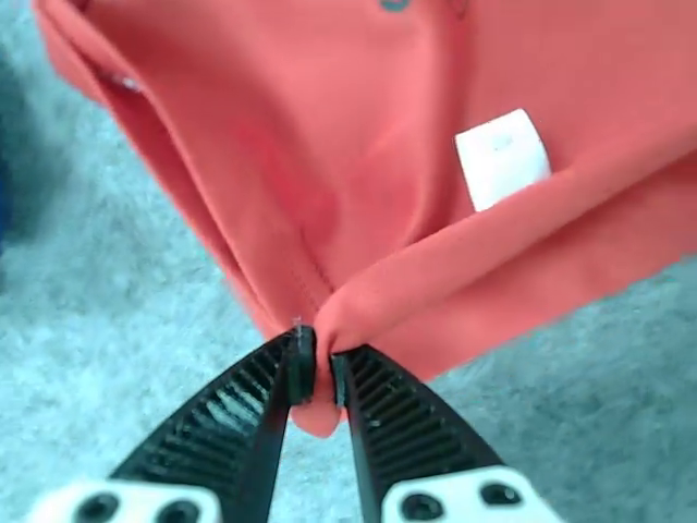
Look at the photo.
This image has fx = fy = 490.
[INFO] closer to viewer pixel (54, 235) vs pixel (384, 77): Pixel (384, 77)
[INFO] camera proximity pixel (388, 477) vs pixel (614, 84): Pixel (388, 477)
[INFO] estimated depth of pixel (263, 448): 9.1 cm
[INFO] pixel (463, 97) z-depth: 12.6 cm
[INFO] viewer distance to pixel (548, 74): 12.3 cm
